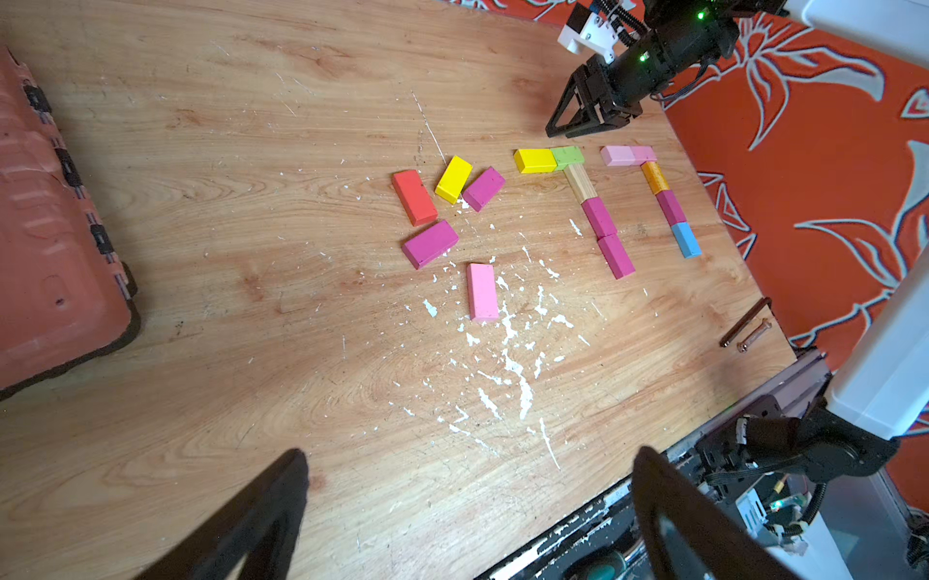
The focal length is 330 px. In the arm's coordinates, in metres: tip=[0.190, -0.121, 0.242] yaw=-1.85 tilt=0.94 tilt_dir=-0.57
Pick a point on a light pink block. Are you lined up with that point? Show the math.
Light pink block: at (483, 291)
Going straight down, the gripper lands at: (374, 445)
Error right in the picture ≈ 0.100 m
Error up in the picture ≈ 0.145 m
Picture right, in the arm's axes = (cos(yaw), sin(yaw)) = (cos(-1.85), sin(-1.85)) = (-0.276, -0.961)
Picture up, in the arm's axes = (-sin(yaw), cos(yaw)) = (0.961, -0.276)
Move = error right × picture right + error up × picture up = 0.100 × (-0.276, -0.961) + 0.145 × (0.961, -0.276) = (0.112, -0.136) m
Target = tip + move = (0.190, -0.121) + (0.112, -0.136) = (0.302, -0.257) m
Length of the move = √(0.112² + (-0.136)²) = 0.176 m
Lined up (within 0.02 m)? 0.176 ≥ 0.02, so no
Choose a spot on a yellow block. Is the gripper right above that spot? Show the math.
Yellow block: at (533, 161)
Going straight down, the gripper lands at: (374, 445)
Error right in the picture ≈ 0.179 m
Error up in the picture ≈ 0.342 m
Picture right, in the arm's axes = (cos(yaw), sin(yaw)) = (cos(-1.85), sin(-1.85)) = (-0.276, -0.961)
Picture up, in the arm's axes = (-sin(yaw), cos(yaw)) = (0.961, -0.276)
Move = error right × picture right + error up × picture up = 0.179 × (-0.276, -0.961) + 0.342 × (0.961, -0.276) = (0.279, -0.266) m
Target = tip + move = (0.190, -0.121) + (0.279, -0.266) = (0.469, -0.387) m
Length of the move = √(0.279² + (-0.266)²) = 0.385 m
Lined up (within 0.02 m)? 0.385 ≥ 0.02, so no
